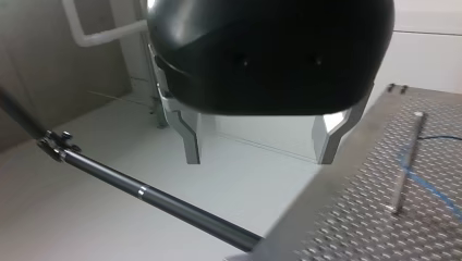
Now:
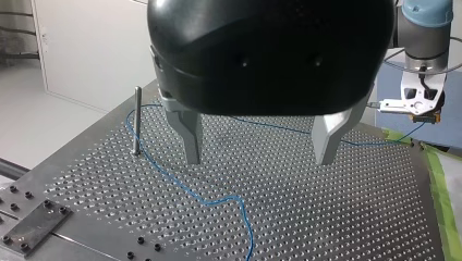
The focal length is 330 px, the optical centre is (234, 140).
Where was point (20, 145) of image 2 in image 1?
[201, 188]
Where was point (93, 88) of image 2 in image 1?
[263, 126]
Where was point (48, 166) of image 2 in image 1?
[287, 234]
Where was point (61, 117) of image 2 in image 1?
[235, 158]
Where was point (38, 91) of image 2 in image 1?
[212, 134]
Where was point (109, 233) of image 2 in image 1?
out of view
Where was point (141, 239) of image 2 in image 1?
out of view
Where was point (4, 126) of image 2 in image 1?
[187, 170]
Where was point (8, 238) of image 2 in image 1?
out of view
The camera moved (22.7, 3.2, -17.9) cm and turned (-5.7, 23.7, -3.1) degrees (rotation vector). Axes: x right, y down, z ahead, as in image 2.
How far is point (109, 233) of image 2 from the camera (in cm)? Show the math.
Same point in image 1: out of view, so can't triangulate
Depth by eye ≈ 53.7 cm
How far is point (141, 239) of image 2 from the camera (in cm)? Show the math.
Same point in image 1: out of view, so can't triangulate
Depth by eye ≈ 53.9 cm
